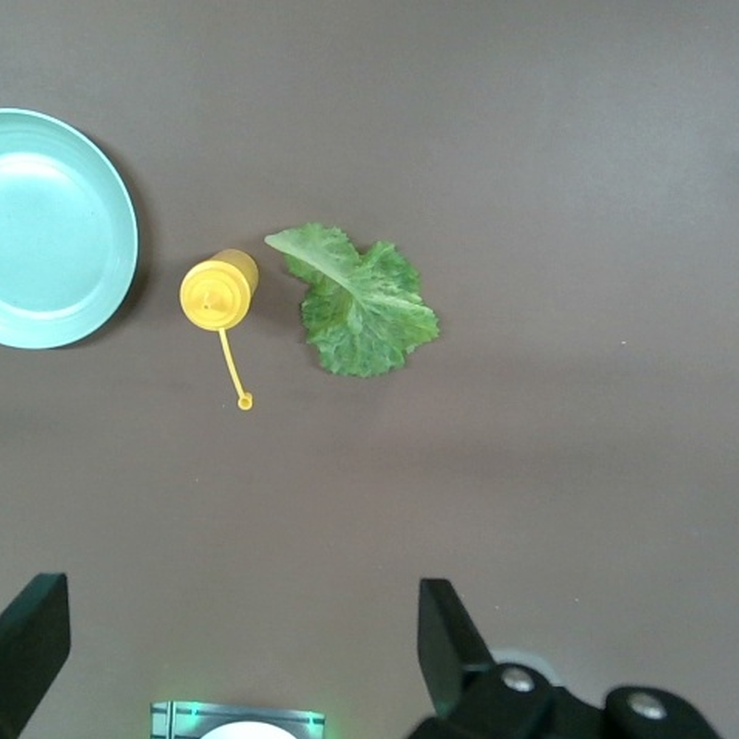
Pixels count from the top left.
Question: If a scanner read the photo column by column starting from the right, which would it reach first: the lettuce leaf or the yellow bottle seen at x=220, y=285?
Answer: the lettuce leaf

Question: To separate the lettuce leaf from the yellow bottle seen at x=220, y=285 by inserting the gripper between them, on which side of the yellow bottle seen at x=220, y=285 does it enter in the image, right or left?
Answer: right

